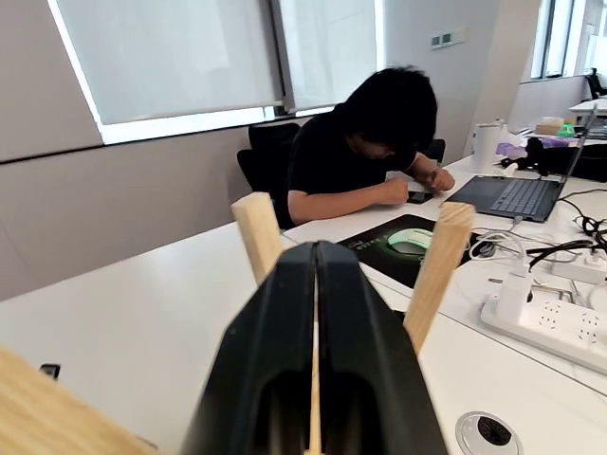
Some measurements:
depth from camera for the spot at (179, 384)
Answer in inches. 14.4 inches.
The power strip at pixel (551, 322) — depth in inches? 13.9 inches.
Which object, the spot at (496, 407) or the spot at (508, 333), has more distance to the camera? The spot at (508, 333).
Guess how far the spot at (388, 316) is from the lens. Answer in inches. 2.6 inches.
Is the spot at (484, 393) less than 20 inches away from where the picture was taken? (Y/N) Y.
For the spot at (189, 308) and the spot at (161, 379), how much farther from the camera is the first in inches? 5.0 inches.
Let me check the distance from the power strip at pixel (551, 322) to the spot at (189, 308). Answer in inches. 20.9 inches.
